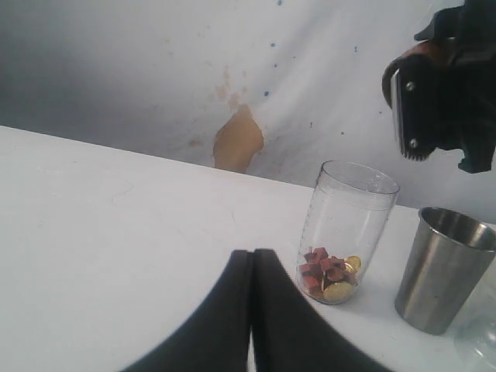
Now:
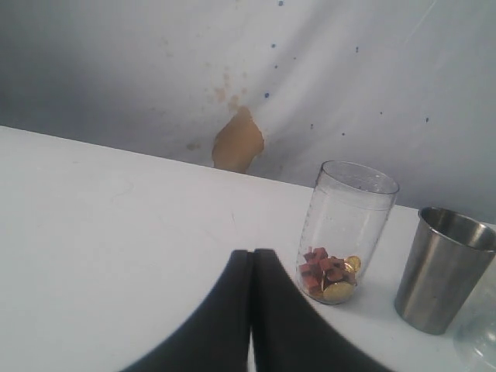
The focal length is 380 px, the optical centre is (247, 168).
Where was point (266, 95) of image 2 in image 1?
[266, 94]
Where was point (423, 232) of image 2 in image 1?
[423, 232]
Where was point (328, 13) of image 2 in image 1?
[329, 12]
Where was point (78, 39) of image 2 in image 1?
[78, 38]
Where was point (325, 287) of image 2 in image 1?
[326, 287]
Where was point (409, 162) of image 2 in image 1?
[409, 161]
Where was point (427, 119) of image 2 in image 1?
hidden
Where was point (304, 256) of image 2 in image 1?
[305, 256]
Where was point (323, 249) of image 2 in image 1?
[323, 249]
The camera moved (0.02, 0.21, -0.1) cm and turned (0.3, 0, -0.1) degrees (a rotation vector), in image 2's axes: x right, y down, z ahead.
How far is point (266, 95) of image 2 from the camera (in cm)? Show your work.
In image 1: (266, 94)
Lens distortion: small
With the camera's turn undone = (266, 94) rotated by (-0.3, 0, 0.1) degrees = (266, 96)
Disparity in y = 96 − 95 = 1 px, too small to triangulate
Estimated depth ≈ 82.8 cm
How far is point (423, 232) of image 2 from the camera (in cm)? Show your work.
In image 1: (423, 232)
Lens distortion: small
With the camera's turn undone = (423, 232) rotated by (-0.3, 0, 0.1) degrees = (423, 234)
Disparity in y = 234 − 232 = 2 px, too small to triangulate
Estimated depth ≈ 41.2 cm
